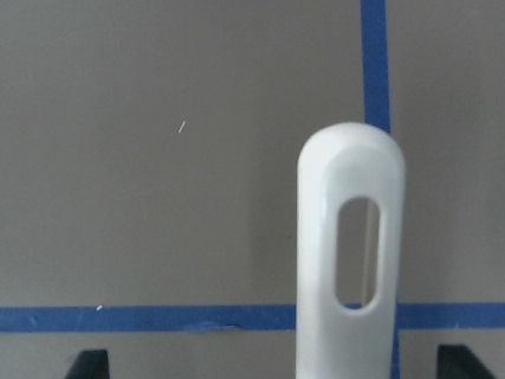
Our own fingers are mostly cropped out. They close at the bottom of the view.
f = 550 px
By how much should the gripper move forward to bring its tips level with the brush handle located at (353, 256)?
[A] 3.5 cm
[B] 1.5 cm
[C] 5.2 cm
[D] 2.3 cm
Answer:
C
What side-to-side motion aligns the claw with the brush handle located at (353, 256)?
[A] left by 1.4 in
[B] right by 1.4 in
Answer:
B
